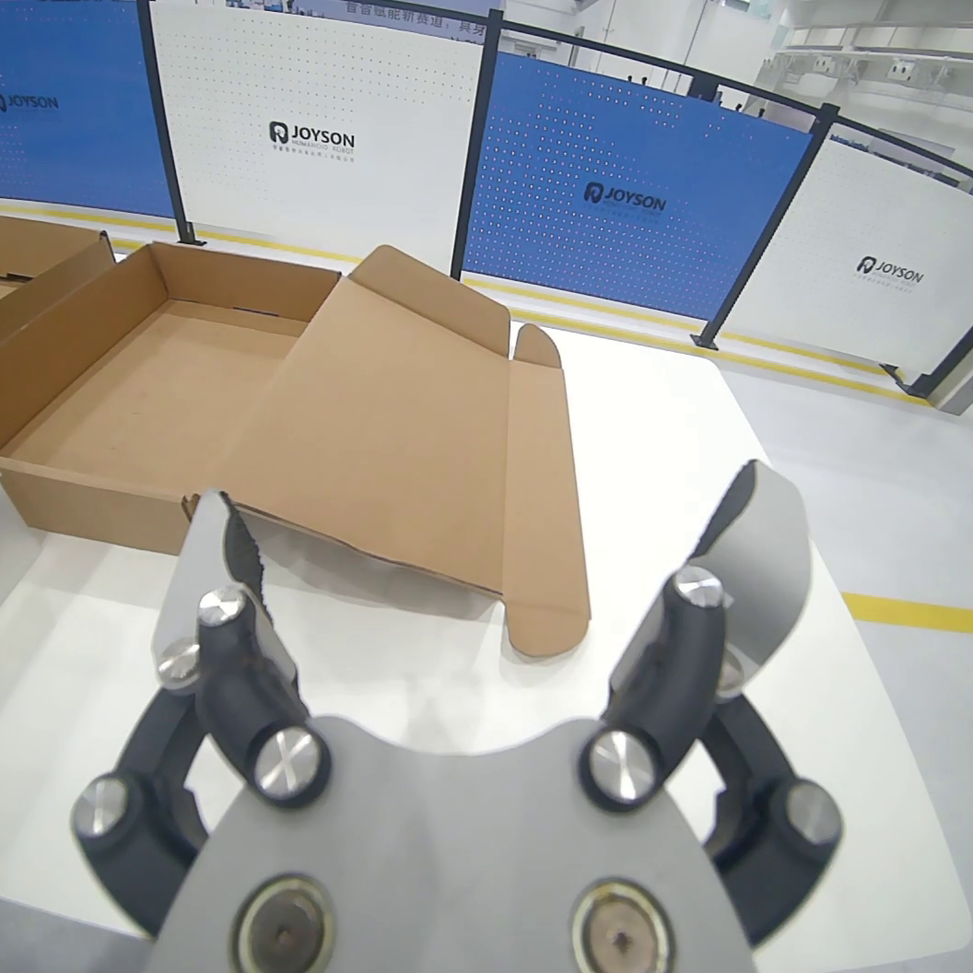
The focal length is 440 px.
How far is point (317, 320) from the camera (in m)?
0.394
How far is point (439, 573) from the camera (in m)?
0.283
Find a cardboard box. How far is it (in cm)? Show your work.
Position in the image: (367, 410)
Edge pixels: (11, 335), (574, 480)
Span in the image = sqrt((574 - 11)^2 + (480 - 335)^2) = 581 px
Physical span: about 48.1 cm
Distance = focal length * physical span / span in the image = 440 * 48.1 / 581 = 36.4 cm
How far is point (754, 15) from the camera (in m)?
2.001
